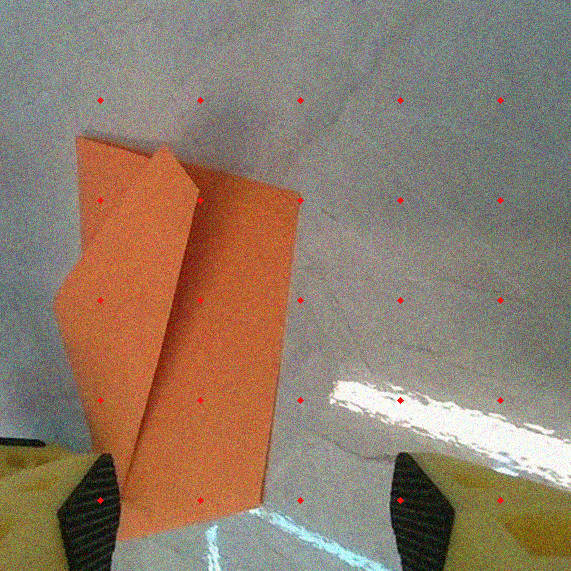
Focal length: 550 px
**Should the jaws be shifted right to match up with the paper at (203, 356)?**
no

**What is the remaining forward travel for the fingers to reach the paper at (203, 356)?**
The forward distance from the fingertips along the approach axis to the paper at (203, 356) is 8 centimetres.

